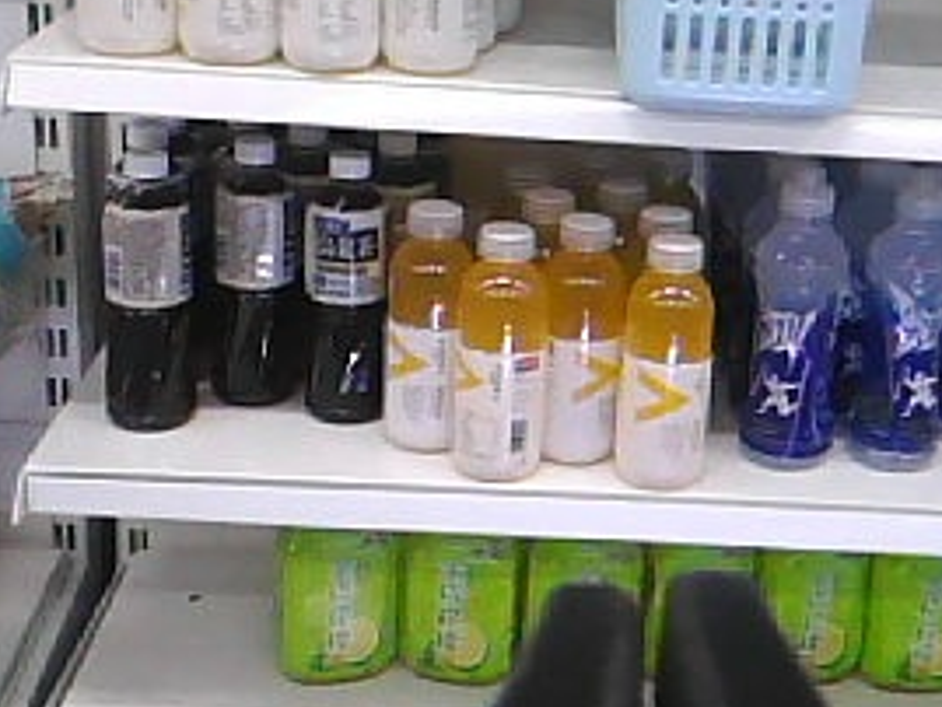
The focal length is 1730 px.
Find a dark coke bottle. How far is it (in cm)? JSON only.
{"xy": [348, 274], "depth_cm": 129.5}
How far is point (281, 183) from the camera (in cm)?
130.6
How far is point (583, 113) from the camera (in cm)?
114.5
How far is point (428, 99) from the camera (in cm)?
113.9
